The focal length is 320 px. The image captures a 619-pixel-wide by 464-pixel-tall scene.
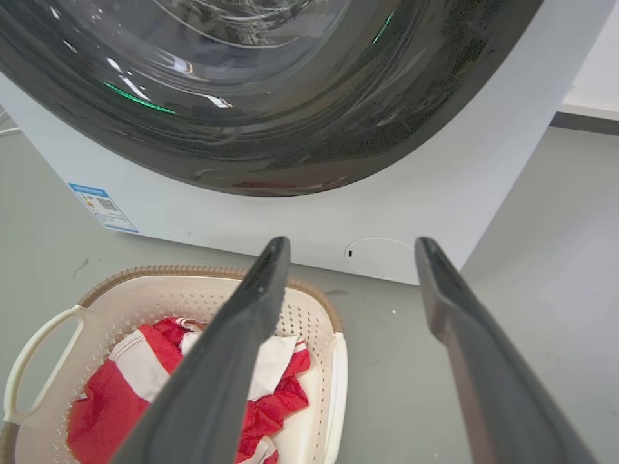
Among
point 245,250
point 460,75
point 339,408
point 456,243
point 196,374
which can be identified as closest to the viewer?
point 196,374

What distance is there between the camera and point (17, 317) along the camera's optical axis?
56.8 cm

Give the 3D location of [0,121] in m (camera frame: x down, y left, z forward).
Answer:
(-0.328, 0.916, 0.995)

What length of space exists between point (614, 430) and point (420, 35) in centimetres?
55.6

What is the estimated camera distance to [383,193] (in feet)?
1.229

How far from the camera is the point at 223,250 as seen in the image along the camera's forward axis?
593 mm

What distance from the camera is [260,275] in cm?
9.6

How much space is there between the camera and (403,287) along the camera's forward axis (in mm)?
537

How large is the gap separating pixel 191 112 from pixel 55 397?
338 millimetres

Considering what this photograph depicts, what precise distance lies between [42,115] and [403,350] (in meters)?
0.581

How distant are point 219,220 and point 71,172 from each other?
231mm

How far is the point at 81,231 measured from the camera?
0.687 metres

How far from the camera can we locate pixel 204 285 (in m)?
0.437

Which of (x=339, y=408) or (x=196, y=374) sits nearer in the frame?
(x=196, y=374)

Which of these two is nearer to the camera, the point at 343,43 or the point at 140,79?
the point at 343,43

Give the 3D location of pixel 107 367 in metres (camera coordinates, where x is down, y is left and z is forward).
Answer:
(0.166, 0.246, 0.411)

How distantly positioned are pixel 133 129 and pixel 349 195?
9.68 inches

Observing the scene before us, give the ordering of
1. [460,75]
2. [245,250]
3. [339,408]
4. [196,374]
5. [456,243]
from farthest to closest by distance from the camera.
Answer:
[245,250] > [456,243] > [339,408] > [460,75] > [196,374]

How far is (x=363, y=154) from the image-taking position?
0.920 ft

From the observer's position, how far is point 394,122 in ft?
0.818

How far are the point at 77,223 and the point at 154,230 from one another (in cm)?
23.7

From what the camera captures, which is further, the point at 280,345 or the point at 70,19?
the point at 280,345

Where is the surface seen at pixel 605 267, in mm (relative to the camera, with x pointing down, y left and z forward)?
(68, -550, 523)
